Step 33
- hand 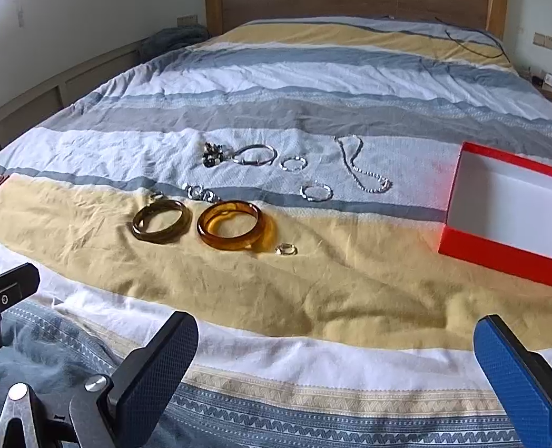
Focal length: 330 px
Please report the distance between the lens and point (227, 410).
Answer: About 20.7 cm.
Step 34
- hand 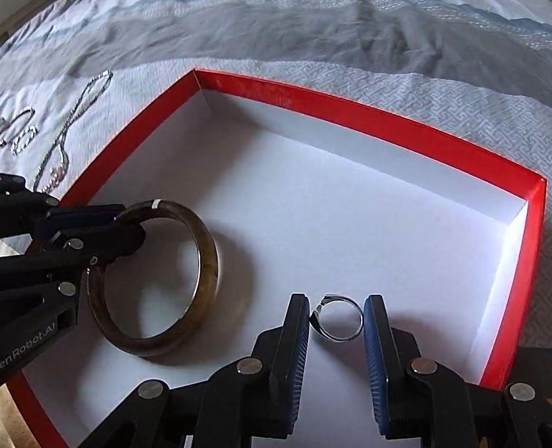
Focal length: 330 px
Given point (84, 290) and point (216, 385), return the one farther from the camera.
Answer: Point (84, 290).
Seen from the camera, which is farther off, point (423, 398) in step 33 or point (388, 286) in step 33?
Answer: Point (388, 286) in step 33.
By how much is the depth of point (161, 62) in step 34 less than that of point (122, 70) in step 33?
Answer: 149.9 cm.
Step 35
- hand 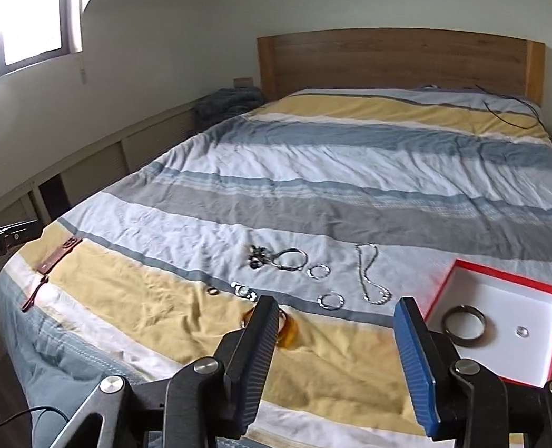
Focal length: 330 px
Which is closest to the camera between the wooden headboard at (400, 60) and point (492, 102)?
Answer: Point (492, 102).
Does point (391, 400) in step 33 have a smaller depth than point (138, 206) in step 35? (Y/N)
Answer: Y.
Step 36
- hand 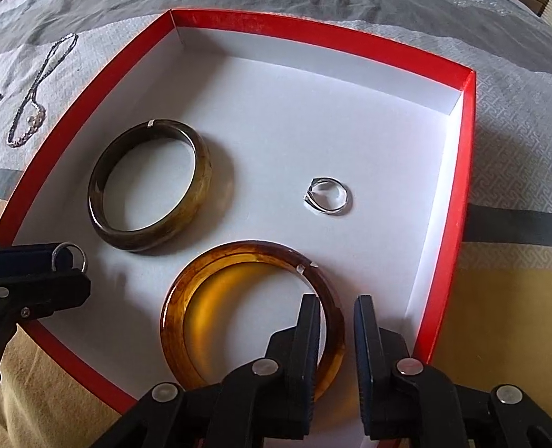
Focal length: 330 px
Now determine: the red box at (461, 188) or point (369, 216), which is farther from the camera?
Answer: Point (369, 216).
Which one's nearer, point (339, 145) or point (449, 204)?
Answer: Point (449, 204).
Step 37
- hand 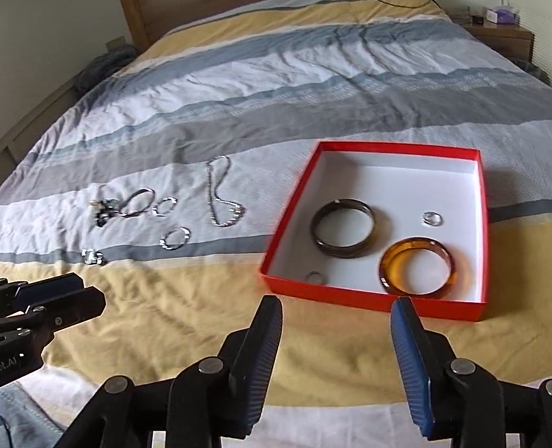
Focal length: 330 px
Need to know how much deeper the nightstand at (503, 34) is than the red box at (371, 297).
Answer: About 88.8 cm.
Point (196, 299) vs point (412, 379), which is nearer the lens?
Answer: Point (412, 379).
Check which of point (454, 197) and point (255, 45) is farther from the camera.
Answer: Point (255, 45).
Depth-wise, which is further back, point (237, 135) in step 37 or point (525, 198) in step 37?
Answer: Point (237, 135) in step 37.
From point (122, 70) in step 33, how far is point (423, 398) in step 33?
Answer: About 223.6 cm.
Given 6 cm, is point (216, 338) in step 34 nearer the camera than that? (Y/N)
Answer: N.
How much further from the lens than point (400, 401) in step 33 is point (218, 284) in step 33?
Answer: About 11.1 cm.
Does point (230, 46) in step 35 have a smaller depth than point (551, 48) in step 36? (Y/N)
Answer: N.
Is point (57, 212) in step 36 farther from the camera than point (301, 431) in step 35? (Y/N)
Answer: N.
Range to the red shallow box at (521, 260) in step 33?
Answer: About 24.8 cm.
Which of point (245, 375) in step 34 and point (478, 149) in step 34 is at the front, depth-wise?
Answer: Point (245, 375) in step 34.
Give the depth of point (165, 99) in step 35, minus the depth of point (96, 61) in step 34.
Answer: 165.7 cm.
